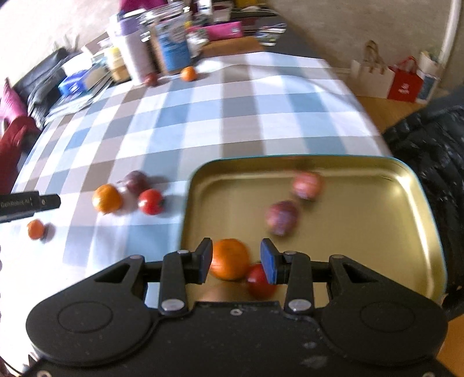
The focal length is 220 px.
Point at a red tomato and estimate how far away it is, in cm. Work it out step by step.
Pixel: (150, 199)
Opposite edges: (150, 188), (150, 215)
Apparent size = 215 - 188 = 27 px
Real size ≈ 3.3 cm
Distance from the camera = focal length × real size / apparent size = 220 × 3.3 / 27 = 26.9 cm
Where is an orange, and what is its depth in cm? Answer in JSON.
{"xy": [107, 199], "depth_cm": 25.6}
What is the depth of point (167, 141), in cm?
34.9
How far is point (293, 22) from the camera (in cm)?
120.0
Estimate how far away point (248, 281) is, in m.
0.19
